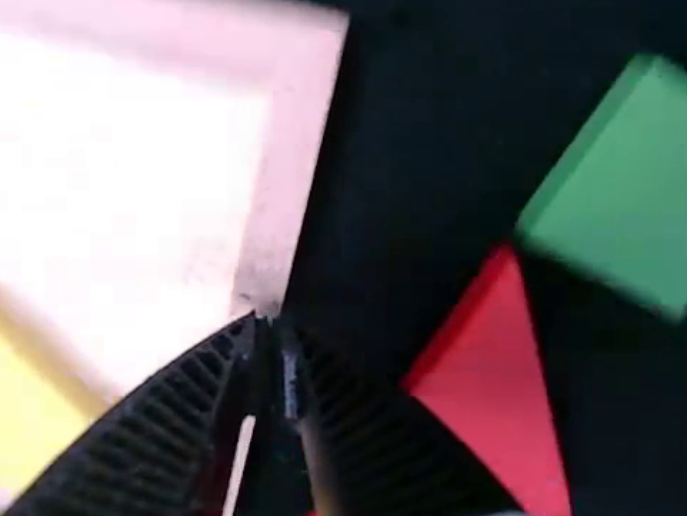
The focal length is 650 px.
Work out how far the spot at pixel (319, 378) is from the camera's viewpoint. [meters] 0.110
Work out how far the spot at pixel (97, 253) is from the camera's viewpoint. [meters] 0.128
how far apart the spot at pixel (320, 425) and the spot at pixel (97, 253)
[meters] 0.060
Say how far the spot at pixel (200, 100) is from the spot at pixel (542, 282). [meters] 0.076
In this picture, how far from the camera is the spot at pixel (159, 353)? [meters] 0.139
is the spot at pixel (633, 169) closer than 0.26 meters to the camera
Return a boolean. true
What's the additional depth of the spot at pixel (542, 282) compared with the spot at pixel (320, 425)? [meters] 0.035
